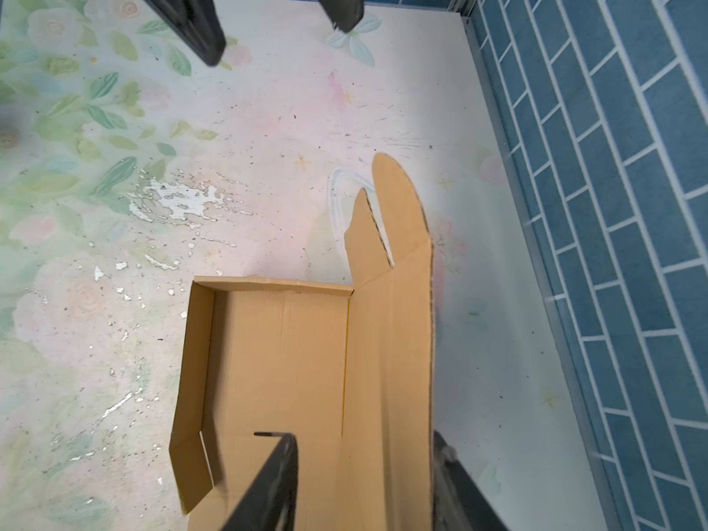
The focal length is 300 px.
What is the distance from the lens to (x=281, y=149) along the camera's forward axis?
17.34 inches

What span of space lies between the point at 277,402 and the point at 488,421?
28.1 centimetres

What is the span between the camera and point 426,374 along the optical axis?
8.4cm

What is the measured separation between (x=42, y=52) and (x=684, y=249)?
2.671 ft

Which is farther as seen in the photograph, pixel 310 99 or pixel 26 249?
pixel 310 99

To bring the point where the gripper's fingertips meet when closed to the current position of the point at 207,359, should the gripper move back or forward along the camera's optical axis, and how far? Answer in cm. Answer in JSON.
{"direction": "forward", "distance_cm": 24.0}

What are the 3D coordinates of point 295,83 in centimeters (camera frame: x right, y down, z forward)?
(-9.2, -26.5, 47.6)

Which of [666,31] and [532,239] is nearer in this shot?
[666,31]

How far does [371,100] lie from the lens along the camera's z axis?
0.498m

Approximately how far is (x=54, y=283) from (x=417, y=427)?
17.41 inches

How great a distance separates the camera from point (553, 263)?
1.551 feet

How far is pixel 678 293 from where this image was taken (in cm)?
32.7

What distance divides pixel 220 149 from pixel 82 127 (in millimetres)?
169

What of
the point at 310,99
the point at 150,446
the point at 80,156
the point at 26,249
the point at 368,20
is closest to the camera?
the point at 150,446

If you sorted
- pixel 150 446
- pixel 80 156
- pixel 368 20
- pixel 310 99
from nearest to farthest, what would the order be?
pixel 150 446
pixel 80 156
pixel 310 99
pixel 368 20

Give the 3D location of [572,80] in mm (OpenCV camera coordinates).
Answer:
(302, -237, 420)

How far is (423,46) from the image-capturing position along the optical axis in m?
0.556

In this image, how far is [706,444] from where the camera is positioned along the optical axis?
1.017 ft

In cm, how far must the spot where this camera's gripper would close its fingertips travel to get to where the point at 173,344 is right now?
33.0

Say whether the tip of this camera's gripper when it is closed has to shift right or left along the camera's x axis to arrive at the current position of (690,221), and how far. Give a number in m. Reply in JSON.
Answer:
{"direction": "right", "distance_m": 0.350}

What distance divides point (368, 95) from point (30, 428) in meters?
0.582

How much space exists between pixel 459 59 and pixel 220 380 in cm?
63.4

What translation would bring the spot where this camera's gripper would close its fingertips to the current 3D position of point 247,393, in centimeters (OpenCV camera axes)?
(-12.2, 8.2, 24.2)

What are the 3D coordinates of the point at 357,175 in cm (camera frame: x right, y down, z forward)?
(0.6, -12.6, 45.5)

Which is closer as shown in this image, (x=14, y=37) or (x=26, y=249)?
(x=26, y=249)

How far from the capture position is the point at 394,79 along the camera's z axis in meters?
0.520

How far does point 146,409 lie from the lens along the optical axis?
32.2cm
